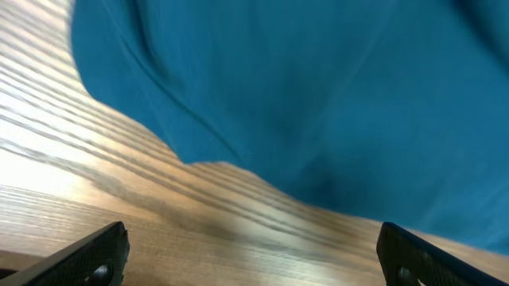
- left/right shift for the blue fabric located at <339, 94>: Right by 7.5cm.
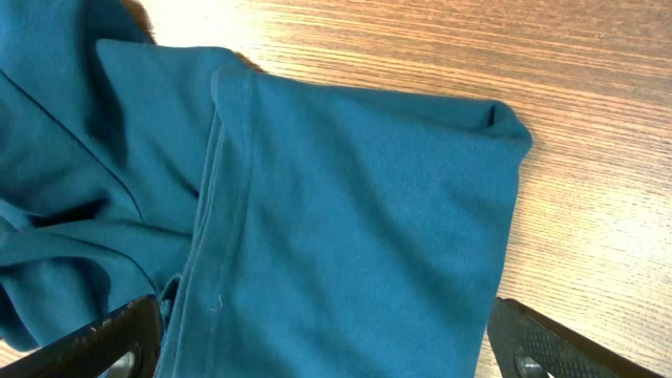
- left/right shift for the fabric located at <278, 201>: Left by 3.5cm.
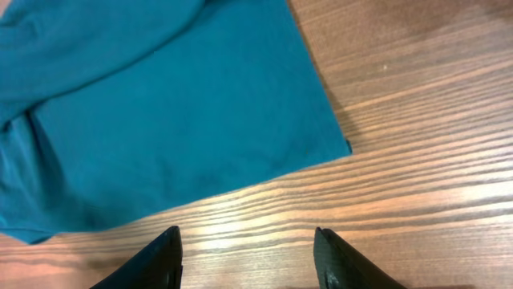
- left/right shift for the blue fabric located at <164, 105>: Left by 11.3cm.
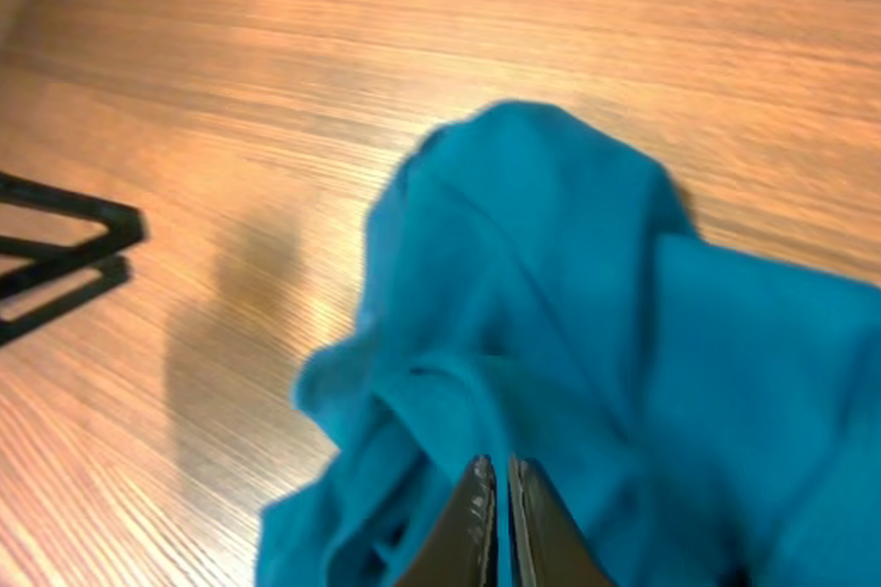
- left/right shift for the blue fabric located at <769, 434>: Right by 9.6cm.
